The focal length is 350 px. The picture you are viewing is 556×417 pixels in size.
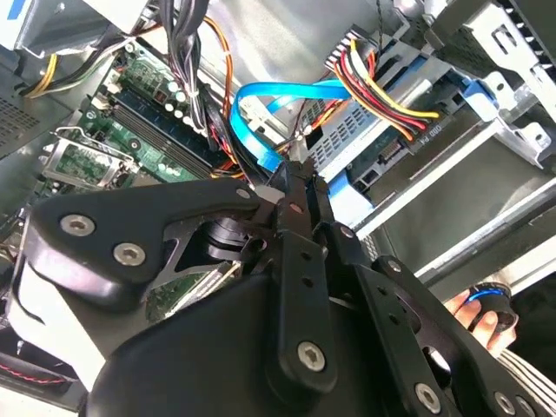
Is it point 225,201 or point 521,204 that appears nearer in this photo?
point 225,201

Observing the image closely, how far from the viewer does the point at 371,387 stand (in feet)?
0.23

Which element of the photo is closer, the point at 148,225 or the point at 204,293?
the point at 148,225

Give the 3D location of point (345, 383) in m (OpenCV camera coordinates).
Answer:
(0.014, 0.035, 0.069)

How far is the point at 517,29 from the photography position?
13.1 centimetres

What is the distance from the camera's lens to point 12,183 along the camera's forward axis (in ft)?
0.93

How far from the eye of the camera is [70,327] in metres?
0.06

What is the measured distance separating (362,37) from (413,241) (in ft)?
0.51

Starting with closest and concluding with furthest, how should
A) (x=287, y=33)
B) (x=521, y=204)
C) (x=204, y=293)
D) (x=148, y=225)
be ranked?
1. (x=148, y=225)
2. (x=521, y=204)
3. (x=287, y=33)
4. (x=204, y=293)

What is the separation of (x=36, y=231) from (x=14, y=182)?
280 millimetres

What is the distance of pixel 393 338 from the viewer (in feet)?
0.25

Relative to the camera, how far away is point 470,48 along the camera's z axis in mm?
161

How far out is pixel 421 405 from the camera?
0.06 metres

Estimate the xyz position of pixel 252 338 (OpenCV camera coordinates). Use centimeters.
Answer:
(-0.5, 2.6, 6.9)

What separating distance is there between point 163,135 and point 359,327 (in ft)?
0.83

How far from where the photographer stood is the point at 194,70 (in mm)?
220

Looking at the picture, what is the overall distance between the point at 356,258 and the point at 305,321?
0.05 meters
